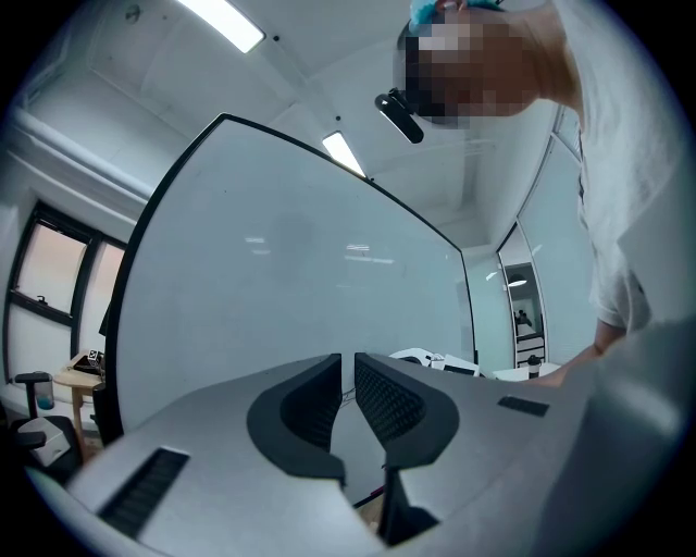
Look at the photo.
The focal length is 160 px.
The whiteboard at (284, 284) sits 0.26 m from the camera.
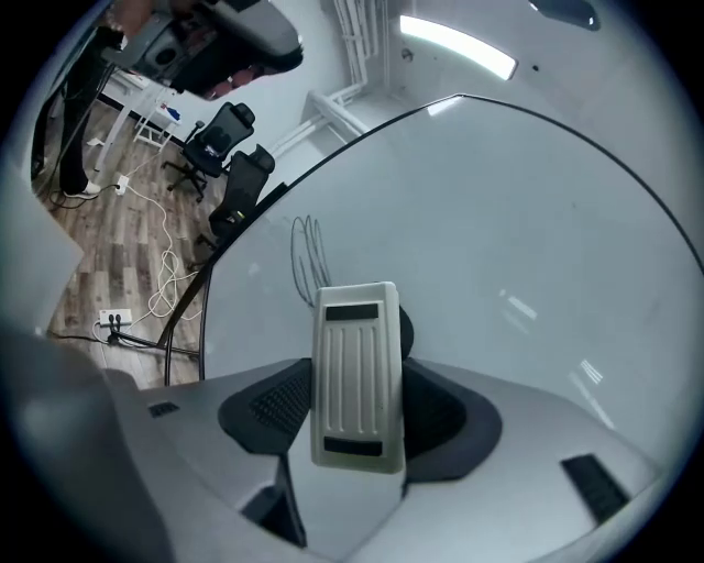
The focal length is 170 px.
The white ribbed eraser at (354, 375) sits 0.08 m from the camera.
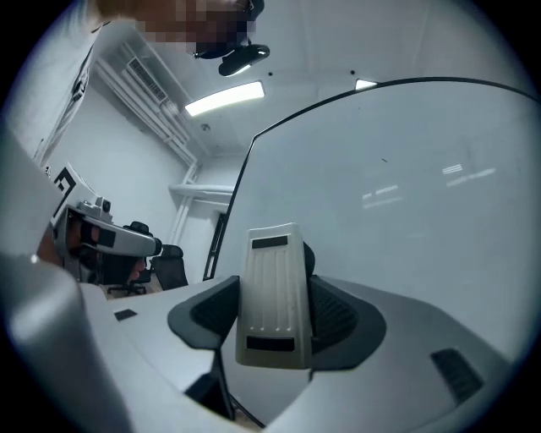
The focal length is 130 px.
The white eraser at (272, 295) sits 0.08 m from the camera.
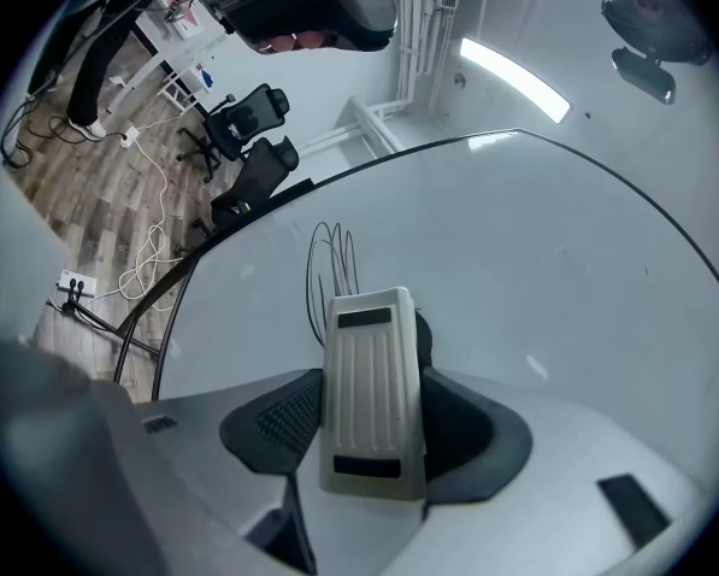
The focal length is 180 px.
The eraser at (370, 359) sits 0.09 m from the camera.
